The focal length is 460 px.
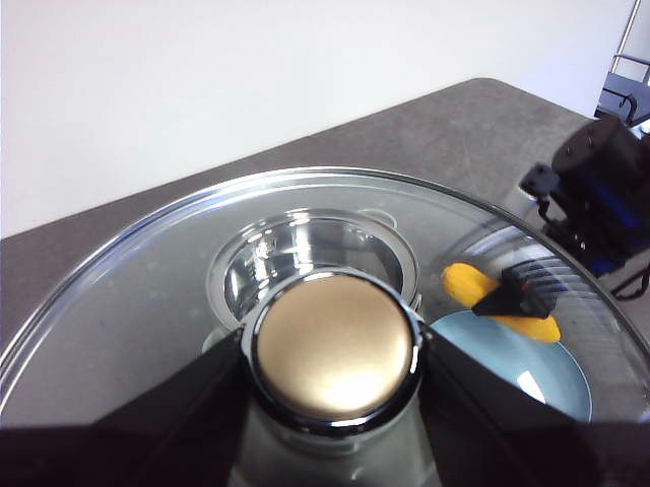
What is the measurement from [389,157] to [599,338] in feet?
2.548

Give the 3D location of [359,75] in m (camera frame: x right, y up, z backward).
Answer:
(0.058, 0.369, -1.010)

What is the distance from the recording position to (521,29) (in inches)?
47.24

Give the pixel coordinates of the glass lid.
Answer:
[133, 294]

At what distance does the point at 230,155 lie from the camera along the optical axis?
3.126 ft

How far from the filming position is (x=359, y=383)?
95mm

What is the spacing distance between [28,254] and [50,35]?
347 mm

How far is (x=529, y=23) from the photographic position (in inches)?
47.42

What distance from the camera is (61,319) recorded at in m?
0.177

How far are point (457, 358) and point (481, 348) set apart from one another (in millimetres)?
454

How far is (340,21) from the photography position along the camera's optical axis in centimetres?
90.9

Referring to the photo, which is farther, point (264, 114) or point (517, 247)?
point (264, 114)

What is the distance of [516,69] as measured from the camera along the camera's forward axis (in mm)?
1278

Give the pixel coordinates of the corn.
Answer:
[466, 283]

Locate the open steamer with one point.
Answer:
(310, 249)

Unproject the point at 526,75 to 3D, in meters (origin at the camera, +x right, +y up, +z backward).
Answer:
(0.551, 0.480, -1.318)

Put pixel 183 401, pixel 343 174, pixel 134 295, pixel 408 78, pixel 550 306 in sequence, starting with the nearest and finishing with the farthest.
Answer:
pixel 183 401, pixel 134 295, pixel 343 174, pixel 550 306, pixel 408 78

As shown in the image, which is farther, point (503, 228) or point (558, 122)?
point (558, 122)

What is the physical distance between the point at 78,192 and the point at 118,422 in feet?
2.814

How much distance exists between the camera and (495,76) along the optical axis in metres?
1.247

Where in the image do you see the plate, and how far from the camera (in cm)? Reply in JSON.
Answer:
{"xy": [528, 366], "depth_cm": 51.8}
